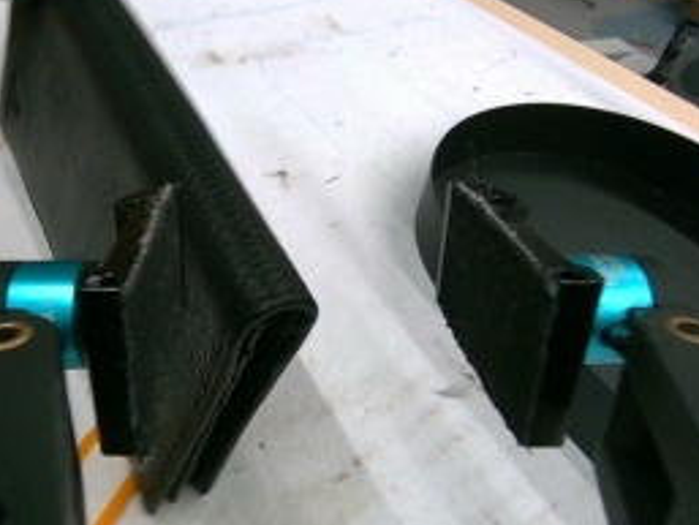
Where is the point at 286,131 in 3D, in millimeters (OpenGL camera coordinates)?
(-33, 69, -310)

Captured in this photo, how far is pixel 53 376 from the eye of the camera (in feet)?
0.196

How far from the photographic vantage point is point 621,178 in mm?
319

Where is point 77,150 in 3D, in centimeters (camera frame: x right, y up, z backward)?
(-9.3, 3.8, -19.1)

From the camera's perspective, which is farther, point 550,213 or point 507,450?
point 550,213

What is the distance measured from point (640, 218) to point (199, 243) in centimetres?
24.9

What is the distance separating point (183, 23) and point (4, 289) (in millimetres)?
354

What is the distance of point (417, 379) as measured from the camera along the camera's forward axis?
8.41 inches

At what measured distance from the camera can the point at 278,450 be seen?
184mm

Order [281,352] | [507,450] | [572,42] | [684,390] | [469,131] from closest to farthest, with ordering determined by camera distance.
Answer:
[684,390], [281,352], [507,450], [469,131], [572,42]

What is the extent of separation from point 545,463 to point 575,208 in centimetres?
14.4

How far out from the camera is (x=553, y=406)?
0.085m

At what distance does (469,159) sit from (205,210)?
213mm

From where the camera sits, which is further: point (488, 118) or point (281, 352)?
point (488, 118)

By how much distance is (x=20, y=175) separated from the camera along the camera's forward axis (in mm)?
251

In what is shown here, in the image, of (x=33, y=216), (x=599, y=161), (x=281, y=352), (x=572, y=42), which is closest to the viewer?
(x=281, y=352)

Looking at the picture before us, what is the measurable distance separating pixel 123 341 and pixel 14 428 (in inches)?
0.79

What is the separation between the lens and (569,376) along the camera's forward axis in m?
0.083

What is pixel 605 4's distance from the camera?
2.377 m

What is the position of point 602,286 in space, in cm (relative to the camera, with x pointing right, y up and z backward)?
(3.1, -0.3, -7.9)

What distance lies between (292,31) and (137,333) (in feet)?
1.185

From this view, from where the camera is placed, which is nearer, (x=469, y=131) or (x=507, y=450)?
(x=507, y=450)

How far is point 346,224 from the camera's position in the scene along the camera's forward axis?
26.5cm
